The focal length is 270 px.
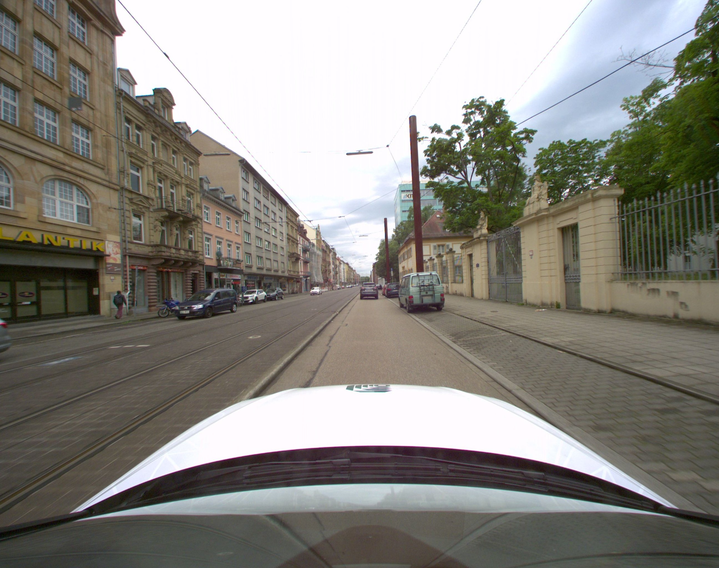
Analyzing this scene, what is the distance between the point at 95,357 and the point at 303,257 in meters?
65.4

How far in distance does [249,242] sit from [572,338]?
39.1 metres

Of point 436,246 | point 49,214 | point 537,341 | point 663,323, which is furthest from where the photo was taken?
point 436,246

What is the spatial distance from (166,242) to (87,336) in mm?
13902

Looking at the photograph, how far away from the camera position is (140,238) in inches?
791

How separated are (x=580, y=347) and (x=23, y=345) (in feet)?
42.2

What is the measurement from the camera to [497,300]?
1564 cm

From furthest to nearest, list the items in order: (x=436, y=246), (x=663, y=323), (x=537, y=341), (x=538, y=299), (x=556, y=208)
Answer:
(x=436, y=246) → (x=538, y=299) → (x=556, y=208) → (x=663, y=323) → (x=537, y=341)

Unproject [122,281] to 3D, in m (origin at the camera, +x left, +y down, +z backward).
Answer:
(16.11, -0.07, -17.92)

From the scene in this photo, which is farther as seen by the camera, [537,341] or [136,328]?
[136,328]

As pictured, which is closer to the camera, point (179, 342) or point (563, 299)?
point (179, 342)

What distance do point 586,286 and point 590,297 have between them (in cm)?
37

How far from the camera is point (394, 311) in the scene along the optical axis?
48.8 feet

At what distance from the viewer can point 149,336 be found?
8822 millimetres

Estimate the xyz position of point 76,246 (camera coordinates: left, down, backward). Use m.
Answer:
(16.34, -2.00, -15.26)

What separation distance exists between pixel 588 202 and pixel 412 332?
7230mm

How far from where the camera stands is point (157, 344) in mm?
7299

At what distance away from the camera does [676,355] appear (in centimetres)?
433

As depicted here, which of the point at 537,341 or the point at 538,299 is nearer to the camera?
the point at 537,341

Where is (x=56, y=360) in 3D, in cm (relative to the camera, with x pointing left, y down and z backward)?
(692, 173, -605)

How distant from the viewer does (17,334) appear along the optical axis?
663cm

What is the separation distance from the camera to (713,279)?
5957 millimetres

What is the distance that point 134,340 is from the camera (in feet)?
27.0
